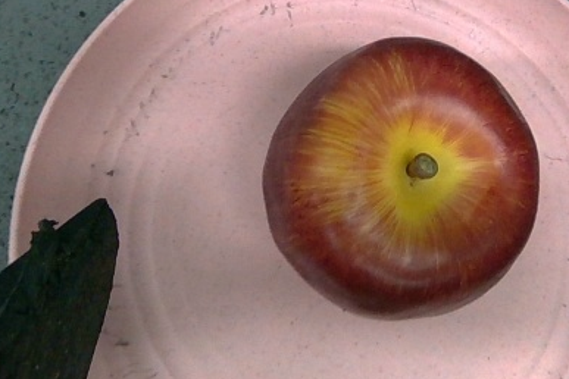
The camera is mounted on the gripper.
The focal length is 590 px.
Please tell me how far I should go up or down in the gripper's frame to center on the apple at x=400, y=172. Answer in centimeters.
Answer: 2.1 centimeters down
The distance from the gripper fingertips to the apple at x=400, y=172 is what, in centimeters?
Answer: 5.1 centimeters
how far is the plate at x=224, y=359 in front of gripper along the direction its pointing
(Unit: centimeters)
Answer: 5.1 centimeters
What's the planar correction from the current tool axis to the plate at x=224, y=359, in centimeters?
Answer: 3.6 centimeters to the left and 10.3 centimeters down
